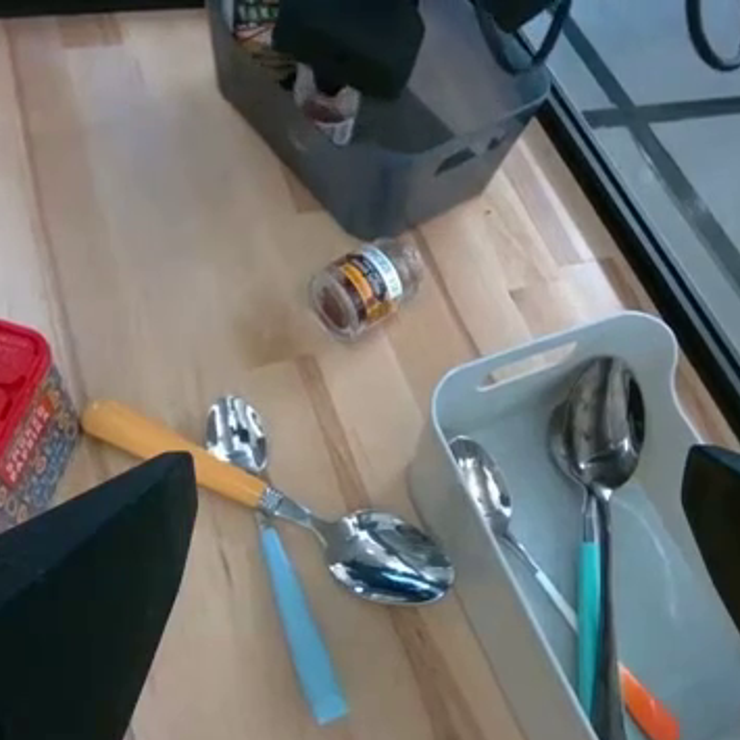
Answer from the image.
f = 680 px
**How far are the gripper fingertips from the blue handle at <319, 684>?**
213 millimetres.

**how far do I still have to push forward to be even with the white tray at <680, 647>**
170 millimetres.

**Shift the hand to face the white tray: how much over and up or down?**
131 millimetres to the right, 191 millimetres down.

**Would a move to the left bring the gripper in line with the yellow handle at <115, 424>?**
Yes.

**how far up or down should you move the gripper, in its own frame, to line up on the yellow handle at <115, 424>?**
81 millimetres down.

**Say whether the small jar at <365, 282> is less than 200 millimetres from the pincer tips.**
No.

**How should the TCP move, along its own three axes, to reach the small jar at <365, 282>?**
26 millimetres to the left, 27 millimetres down, 255 millimetres forward.

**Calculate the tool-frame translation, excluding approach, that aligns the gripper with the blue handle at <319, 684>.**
42 millimetres to the left, 168 millimetres down.

